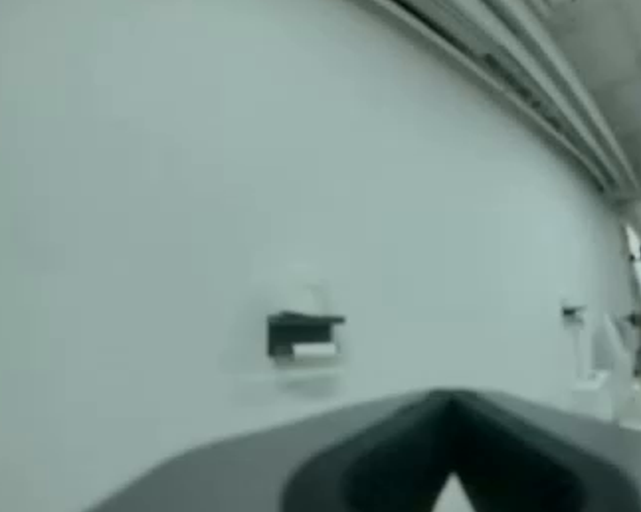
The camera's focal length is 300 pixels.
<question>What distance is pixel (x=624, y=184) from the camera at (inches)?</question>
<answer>About 86.1 inches.</answer>
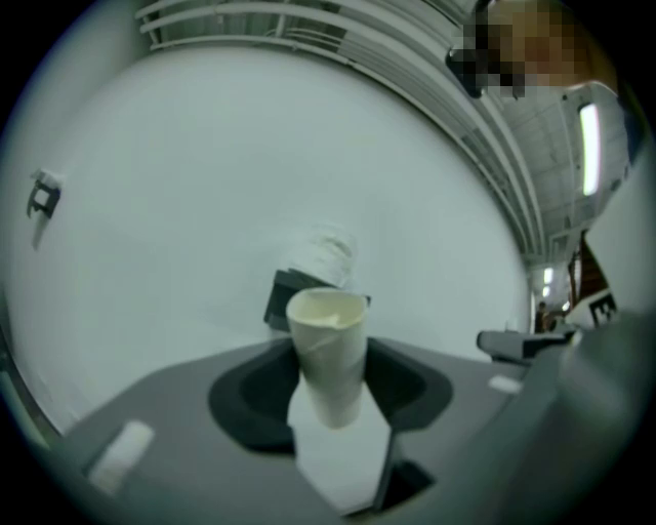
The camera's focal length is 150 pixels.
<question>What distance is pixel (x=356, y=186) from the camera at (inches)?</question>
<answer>About 17.0 inches.</answer>
